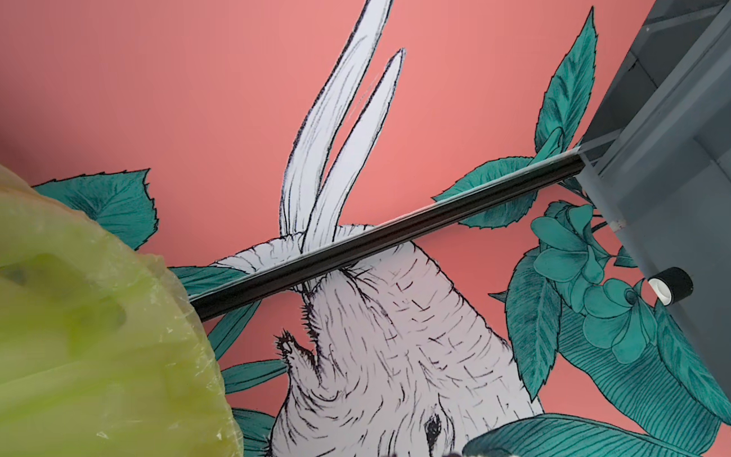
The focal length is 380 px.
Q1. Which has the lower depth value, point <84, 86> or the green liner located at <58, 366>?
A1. green liner located at <58, 366>

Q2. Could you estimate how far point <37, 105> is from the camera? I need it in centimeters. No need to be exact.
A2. 34

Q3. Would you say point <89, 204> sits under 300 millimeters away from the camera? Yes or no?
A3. no

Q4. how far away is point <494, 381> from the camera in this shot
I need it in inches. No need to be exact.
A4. 23

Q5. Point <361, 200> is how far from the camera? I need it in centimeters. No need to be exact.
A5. 62

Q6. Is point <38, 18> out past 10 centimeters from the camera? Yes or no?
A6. yes

